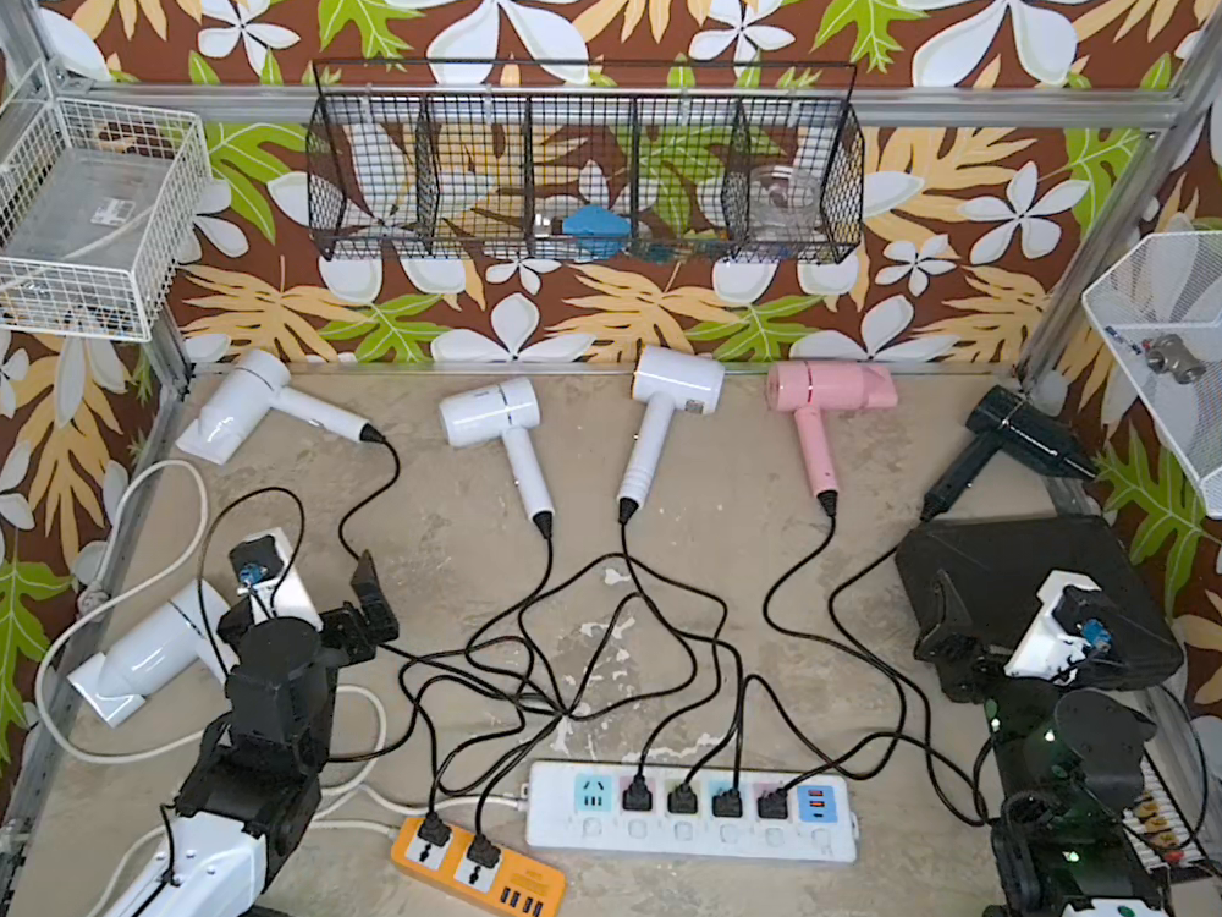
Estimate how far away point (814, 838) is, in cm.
82.2
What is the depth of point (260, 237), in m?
1.11
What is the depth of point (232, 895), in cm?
56.8
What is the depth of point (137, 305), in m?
0.79
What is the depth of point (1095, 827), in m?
0.64
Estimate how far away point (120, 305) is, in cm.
79.5
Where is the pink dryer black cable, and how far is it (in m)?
(727, 803), 0.814 m
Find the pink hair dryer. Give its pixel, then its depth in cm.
(809, 389), 113.5 cm
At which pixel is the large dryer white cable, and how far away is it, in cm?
(50, 729), 91.8 cm
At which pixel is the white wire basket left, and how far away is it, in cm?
(55, 214), 87.1 cm
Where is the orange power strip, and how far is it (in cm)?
(511, 887), 79.2 cm
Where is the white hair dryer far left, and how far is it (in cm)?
(254, 388), 114.2 cm
